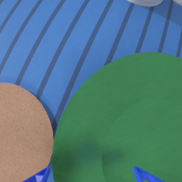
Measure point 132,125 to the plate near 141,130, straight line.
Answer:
Around 12 mm.
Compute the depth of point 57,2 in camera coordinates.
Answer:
I'd estimate 161 mm.
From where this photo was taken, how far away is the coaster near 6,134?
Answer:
It's roughly 133 mm from the lens.
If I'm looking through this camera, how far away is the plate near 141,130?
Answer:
Approximately 148 mm.
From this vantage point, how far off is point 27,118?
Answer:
Approximately 138 mm.
